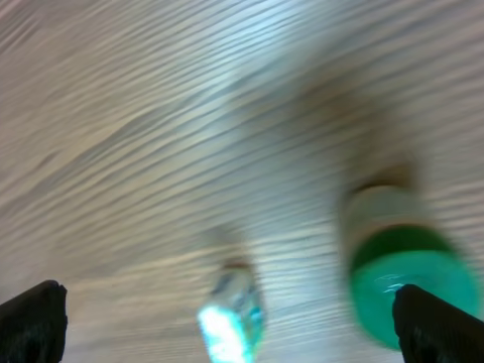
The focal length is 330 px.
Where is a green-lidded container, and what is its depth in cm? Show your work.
Pixel: (400, 250)
Edge pixels: (349, 280), (452, 244)
Span in the image = sqrt((452 - 349)**2 + (280 - 244)**2) = 109 px
Physical span ~ 5.3 cm
Depth = focal length * physical span / span in the image = 330 * 5.3 / 109 = 16.0 cm
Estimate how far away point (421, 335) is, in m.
0.081
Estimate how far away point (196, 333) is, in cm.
31.3
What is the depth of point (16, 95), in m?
0.252
